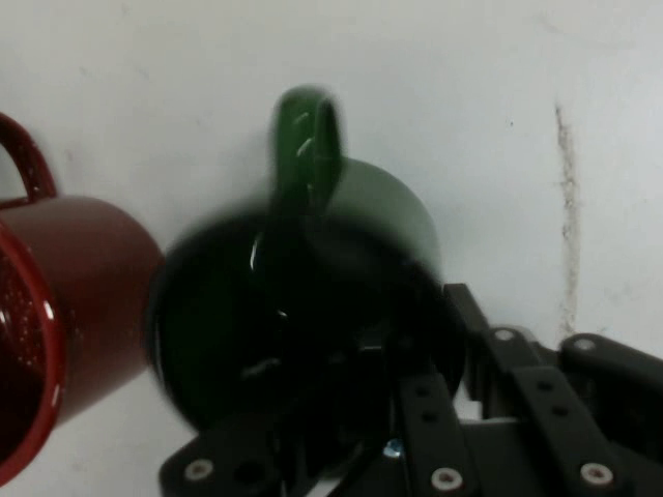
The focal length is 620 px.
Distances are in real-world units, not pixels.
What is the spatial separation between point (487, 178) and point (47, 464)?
22.8cm

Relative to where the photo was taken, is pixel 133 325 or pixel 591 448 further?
pixel 133 325

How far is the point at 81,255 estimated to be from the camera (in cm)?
21.2

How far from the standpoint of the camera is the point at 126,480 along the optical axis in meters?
0.28

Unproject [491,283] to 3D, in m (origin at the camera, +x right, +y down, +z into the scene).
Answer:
(0.062, 0.014, 0.243)

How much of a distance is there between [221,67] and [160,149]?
4.2 cm

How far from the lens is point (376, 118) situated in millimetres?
241

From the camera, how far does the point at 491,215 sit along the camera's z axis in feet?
0.79

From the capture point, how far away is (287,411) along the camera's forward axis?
12.5 cm

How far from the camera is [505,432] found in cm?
11.3

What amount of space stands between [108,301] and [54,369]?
0.126 feet

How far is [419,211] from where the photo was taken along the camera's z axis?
0.23 metres

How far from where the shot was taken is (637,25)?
0.22 m

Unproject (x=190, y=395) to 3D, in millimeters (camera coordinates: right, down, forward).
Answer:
(-41, 43, 184)

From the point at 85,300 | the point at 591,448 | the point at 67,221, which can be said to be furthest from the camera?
the point at 67,221

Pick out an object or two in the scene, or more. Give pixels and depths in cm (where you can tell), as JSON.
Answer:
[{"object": "red mug", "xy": [53, 311], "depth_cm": 18.3}, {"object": "green mug", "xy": [312, 300]}]

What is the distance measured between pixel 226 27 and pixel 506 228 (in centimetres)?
13.4

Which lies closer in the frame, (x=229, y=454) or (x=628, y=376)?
(x=229, y=454)
